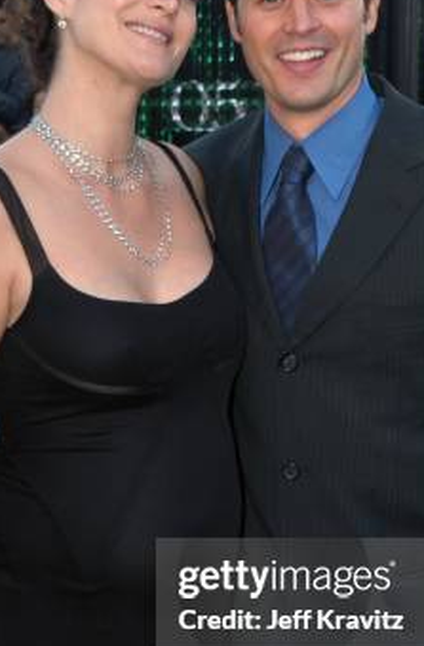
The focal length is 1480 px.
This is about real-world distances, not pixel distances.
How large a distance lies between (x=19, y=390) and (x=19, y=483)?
16cm

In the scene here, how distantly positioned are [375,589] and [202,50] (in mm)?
1814

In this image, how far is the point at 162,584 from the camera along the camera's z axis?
2.32 meters

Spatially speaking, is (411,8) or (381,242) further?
(411,8)

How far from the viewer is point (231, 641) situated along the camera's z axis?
8.06 feet

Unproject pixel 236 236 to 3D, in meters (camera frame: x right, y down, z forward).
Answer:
(0.04, -0.15, 2.53)

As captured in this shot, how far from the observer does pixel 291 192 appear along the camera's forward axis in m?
2.49

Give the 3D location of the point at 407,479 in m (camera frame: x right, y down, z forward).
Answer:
(0.31, 0.25, 2.36)

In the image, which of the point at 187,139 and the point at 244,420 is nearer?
the point at 244,420

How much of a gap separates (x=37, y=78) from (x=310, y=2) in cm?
50

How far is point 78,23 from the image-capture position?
2.44 metres

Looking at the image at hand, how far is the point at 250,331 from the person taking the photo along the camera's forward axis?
2.44 m

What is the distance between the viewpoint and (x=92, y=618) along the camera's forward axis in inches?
91.4

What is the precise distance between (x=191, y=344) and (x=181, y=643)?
0.49 meters

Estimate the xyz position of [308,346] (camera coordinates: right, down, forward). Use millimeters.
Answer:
(155, 38, 2355)

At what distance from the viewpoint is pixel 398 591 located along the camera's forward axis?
2397mm

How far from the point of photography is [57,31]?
2.50 meters

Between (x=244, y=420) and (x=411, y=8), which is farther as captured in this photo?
(x=411, y=8)

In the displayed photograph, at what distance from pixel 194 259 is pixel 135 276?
15 cm

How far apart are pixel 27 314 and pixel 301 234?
19.5 inches

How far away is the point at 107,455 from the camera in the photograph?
7.50ft
